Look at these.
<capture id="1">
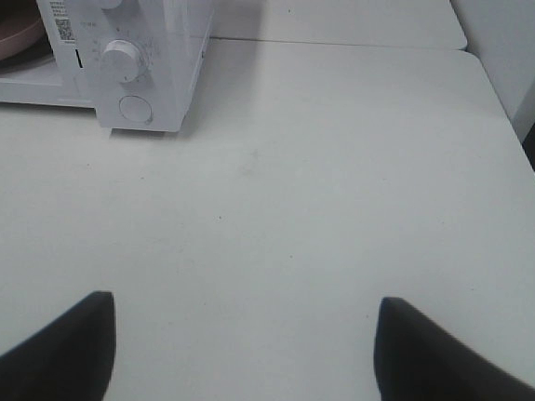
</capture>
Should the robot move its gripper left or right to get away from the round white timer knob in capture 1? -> Right
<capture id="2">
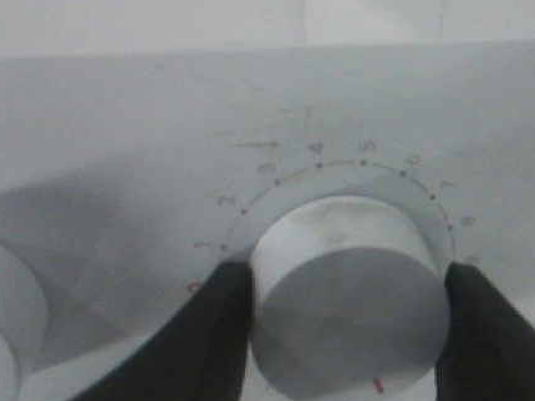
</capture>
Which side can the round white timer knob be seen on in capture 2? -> Right
